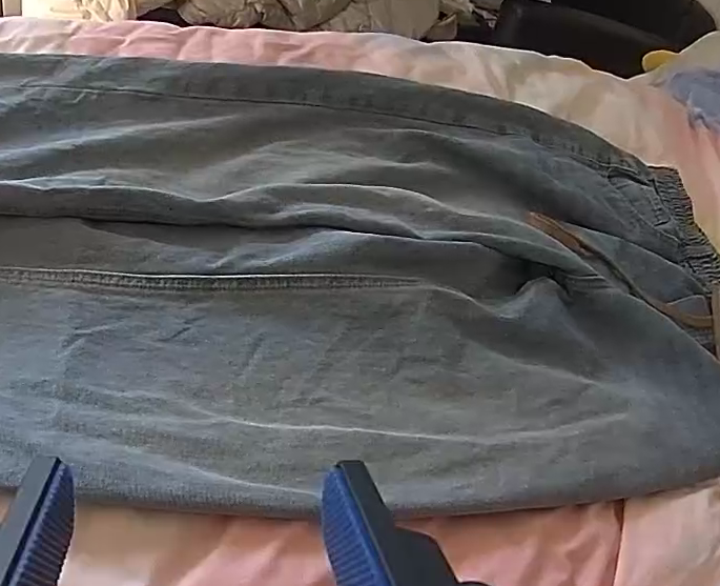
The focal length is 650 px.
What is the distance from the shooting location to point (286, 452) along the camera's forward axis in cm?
36.5

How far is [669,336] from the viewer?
1.728 feet

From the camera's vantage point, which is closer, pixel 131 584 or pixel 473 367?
pixel 131 584

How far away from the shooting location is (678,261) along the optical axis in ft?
2.13

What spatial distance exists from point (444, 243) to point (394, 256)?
1.88 inches

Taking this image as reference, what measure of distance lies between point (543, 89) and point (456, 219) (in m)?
0.39

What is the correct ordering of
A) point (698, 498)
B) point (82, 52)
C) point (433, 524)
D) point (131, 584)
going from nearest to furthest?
point (131, 584) < point (433, 524) < point (698, 498) < point (82, 52)

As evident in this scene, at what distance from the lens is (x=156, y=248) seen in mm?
432

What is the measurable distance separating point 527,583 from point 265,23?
41.77 inches

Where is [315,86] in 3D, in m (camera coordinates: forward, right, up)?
(0.625, -0.038, 0.206)

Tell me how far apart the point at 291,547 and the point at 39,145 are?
0.38 meters

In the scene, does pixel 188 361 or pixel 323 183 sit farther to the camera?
pixel 323 183

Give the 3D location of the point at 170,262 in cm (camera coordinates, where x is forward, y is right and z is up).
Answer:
(42.8, -12.9, 2.1)

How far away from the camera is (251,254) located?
45.2 cm

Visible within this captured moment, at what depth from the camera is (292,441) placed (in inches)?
14.64

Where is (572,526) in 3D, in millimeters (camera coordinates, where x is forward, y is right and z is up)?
(399, 150, -151)

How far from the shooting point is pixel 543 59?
0.90m

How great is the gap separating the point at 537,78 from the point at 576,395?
53.7cm

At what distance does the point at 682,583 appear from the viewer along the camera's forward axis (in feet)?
1.25

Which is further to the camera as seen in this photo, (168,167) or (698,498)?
(168,167)

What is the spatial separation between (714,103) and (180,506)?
1112 millimetres

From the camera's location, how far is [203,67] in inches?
22.84

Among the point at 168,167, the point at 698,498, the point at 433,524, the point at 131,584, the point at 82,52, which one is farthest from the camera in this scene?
the point at 82,52
